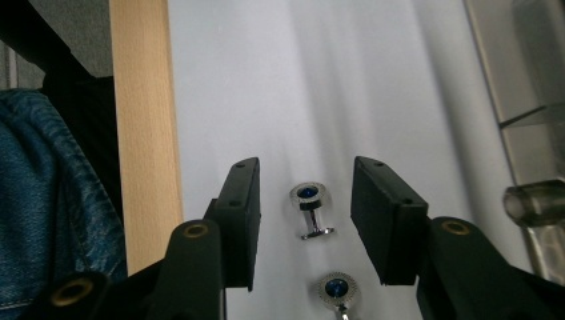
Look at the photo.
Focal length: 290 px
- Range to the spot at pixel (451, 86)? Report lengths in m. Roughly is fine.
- 0.16 metres
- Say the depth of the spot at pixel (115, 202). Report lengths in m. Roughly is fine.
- 0.23 metres
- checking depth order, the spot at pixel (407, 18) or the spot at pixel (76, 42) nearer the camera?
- the spot at pixel (407, 18)
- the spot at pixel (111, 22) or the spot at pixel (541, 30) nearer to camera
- the spot at pixel (541, 30)
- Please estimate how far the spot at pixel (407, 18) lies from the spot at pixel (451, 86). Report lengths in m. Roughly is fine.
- 0.05 metres
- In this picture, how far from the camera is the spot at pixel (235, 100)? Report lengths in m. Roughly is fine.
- 0.16 metres
